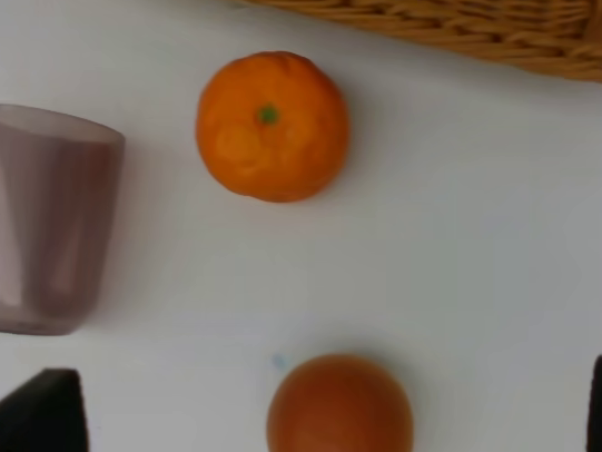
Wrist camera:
Give me the position of the cup, taking the gripper's closed fingertip point as the reference, in cm along the camera axes (x right, y down, z forward).
-12.5, -5.2, 18.0
